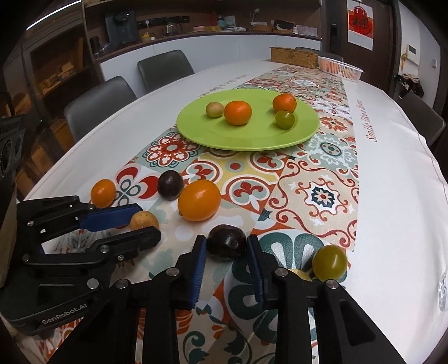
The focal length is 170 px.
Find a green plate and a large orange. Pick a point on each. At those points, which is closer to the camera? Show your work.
Green plate: pixel (260, 134), depth ~ 21.9 cm
Large orange: pixel (199, 200), depth ~ 13.4 cm
Depths: 13.4 < 21.9
Closer to the camera: large orange
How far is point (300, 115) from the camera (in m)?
0.234
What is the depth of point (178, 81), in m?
0.540
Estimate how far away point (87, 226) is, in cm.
10.5
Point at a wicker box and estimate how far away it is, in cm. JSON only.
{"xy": [288, 56], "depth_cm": 66.4}
